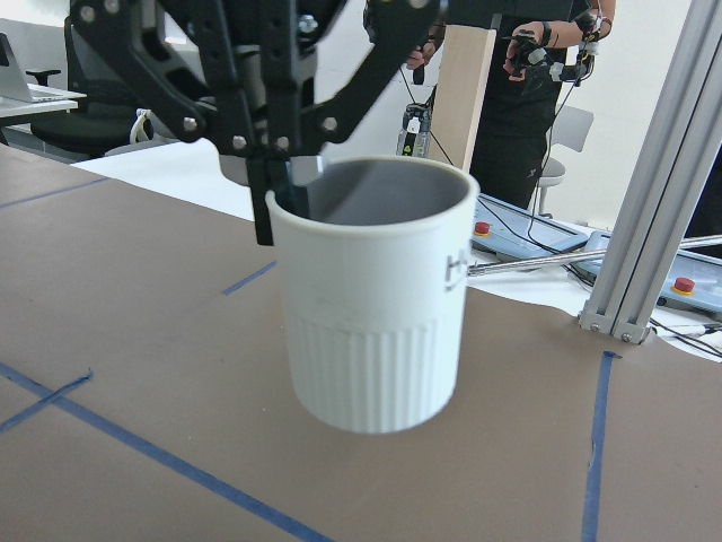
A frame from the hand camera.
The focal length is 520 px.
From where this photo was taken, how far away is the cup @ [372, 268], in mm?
169 mm from the camera.
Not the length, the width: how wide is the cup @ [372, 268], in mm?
I'd say 69 mm.
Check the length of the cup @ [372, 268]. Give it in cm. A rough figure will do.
Looks like 11 cm.
